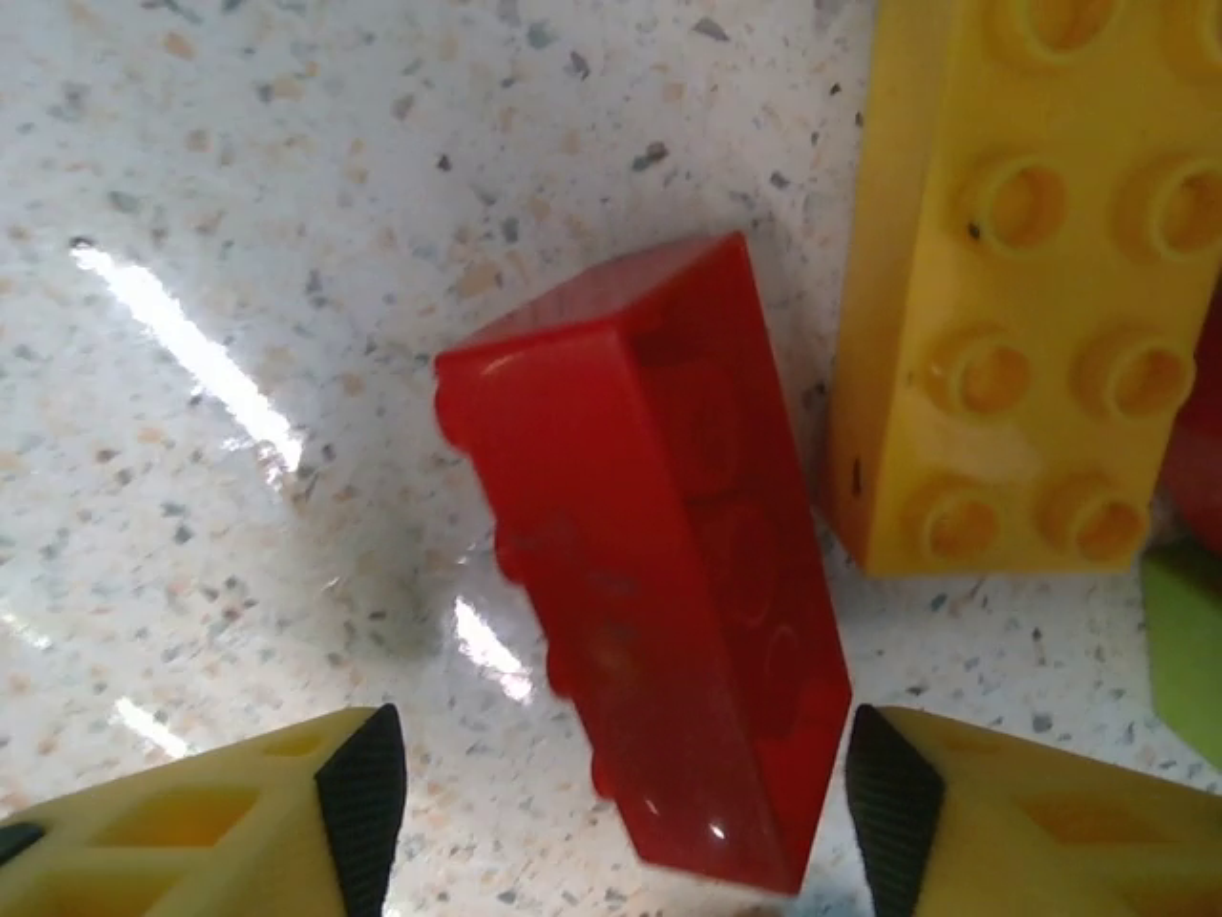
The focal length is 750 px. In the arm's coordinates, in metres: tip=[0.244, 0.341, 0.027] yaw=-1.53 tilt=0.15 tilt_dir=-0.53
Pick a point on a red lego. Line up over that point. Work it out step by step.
Red lego: pixel (659, 631)
Going straight down, the gripper lands at: (624, 743)
Error right in the image ≈ 0.002 m
Error up in the image ≈ 0.027 m
Image right, in the arm's axes = (cos(yaw), sin(yaw)) = (cos(-1.53), sin(-1.53)) = (0.041, -0.999)
Image up, in the arm's axes = (-sin(yaw), cos(yaw)) = (0.999, 0.041)
Move = error right × image right + error up × image up = 0.002 × (0.041, -0.999) + 0.027 × (0.999, 0.041) = (0.027, -0.001) m
Target = tip + move = (0.244, 0.341) + (0.027, -0.001) = (0.271, 0.340) m
Length of the move = √(0.027² + (-0.001)²) = 0.027 m
Lined up before moving (within 0.02 m)? 0.027 ≥ 0.02, so no
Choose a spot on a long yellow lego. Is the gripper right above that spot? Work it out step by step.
Long yellow lego: pixel (1012, 287)
Going straight down, the gripper lands at: (624, 743)
Error right in the image ≈ 0.037 m
Error up in the image ≈ 0.056 m
Image right, in the arm's axes = (cos(yaw), sin(yaw)) = (cos(-1.53), sin(-1.53)) = (0.041, -0.999)
Image up, in the arm's axes = (-sin(yaw), cos(yaw)) = (0.999, 0.041)
Move = error right × image right + error up × image up = 0.037 × (0.041, -0.999) + 0.056 × (0.999, 0.041) = (0.057, -0.035) m
Target = tip + move = (0.244, 0.341) + (0.057, -0.035) = (0.301, 0.306) m
Length of the move = √(0.057² + (-0.035)²) = 0.067 m
Lined up (within 0.02 m)? 0.067 ≥ 0.02, so no
